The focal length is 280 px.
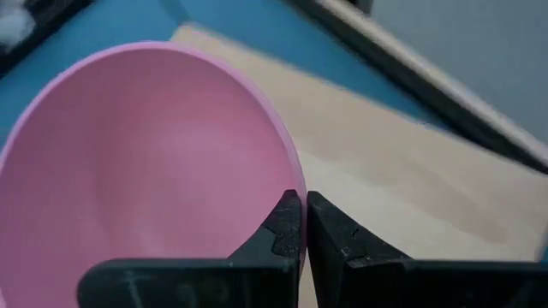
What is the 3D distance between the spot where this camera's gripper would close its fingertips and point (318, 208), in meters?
0.02

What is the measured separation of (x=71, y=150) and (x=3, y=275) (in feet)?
0.20

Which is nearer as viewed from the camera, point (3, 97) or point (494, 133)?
point (494, 133)

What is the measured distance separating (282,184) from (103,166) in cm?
10.2

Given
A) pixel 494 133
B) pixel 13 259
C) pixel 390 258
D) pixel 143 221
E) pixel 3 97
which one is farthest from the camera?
pixel 3 97

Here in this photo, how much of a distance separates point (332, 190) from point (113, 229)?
16.5 cm

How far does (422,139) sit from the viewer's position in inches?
9.23

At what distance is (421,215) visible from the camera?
0.22m

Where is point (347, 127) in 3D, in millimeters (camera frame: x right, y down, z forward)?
(64, -25, 250)

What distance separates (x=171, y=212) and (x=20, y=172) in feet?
0.23

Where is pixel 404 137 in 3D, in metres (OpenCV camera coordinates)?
(0.111, -0.015, 0.238)

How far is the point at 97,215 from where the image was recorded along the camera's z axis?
15.5 cm

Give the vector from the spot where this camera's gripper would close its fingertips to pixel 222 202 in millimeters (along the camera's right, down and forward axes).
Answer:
(-40, 8, 46)

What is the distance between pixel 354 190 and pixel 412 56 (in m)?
0.16

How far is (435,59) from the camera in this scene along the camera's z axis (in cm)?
32.8

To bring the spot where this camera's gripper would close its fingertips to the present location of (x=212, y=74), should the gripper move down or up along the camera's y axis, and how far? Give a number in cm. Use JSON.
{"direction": "up", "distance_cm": 5.5}

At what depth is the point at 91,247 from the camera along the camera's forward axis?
150 millimetres

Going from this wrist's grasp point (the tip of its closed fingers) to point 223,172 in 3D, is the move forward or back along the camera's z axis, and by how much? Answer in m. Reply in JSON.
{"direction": "forward", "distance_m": 0.044}

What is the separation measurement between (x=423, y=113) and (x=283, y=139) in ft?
0.76

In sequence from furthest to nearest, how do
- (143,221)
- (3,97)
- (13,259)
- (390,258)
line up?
(3,97), (143,221), (13,259), (390,258)

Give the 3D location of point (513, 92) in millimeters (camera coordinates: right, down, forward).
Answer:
(257, -67, 297)

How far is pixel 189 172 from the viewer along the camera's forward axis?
6.19 inches

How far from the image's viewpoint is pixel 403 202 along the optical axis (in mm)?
229

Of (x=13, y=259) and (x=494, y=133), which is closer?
(x=13, y=259)

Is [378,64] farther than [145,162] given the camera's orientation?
Yes

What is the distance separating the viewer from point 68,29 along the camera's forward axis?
429mm

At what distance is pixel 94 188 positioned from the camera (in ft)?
0.51
